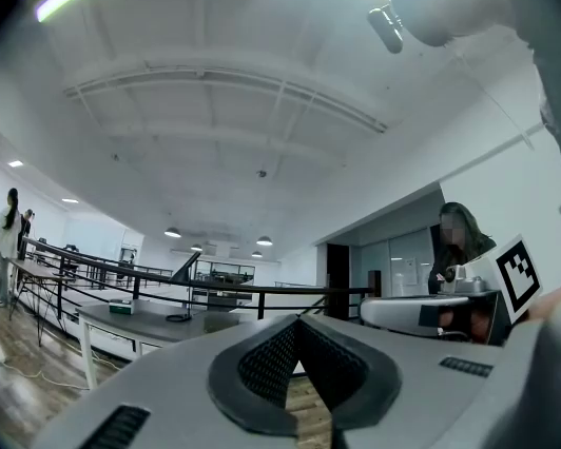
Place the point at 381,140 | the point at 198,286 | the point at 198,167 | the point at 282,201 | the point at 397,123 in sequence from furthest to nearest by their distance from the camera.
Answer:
the point at 282,201 > the point at 198,167 > the point at 381,140 > the point at 397,123 > the point at 198,286

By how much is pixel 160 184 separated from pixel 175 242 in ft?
11.05

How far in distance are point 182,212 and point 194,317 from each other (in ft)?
19.40

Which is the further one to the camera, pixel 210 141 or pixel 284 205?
pixel 284 205

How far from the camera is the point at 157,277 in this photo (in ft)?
4.82

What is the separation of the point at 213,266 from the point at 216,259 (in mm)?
320

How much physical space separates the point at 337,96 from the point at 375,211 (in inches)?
69.75

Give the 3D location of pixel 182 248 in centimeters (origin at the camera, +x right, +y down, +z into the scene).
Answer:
(-450.7, 101.3, 677.5)

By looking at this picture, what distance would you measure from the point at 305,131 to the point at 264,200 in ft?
9.84

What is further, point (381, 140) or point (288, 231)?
point (288, 231)

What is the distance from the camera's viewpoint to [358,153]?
2.81 m

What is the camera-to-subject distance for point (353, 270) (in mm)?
4853

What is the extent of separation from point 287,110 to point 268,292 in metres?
2.72

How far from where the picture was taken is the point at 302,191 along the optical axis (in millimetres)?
4601

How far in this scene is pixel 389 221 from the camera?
394.9 centimetres

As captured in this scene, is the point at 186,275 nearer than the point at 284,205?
Yes

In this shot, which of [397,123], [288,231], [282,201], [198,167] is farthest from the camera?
[288,231]

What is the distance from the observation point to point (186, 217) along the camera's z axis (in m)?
6.25

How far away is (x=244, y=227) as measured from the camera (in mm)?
7029

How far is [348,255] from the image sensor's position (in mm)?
5026

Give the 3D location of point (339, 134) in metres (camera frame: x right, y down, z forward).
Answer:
(1.030, -1.681, 2.612)

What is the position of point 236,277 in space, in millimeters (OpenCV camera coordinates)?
(-1981, 2339, 6764)

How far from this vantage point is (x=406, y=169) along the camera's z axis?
1694 millimetres
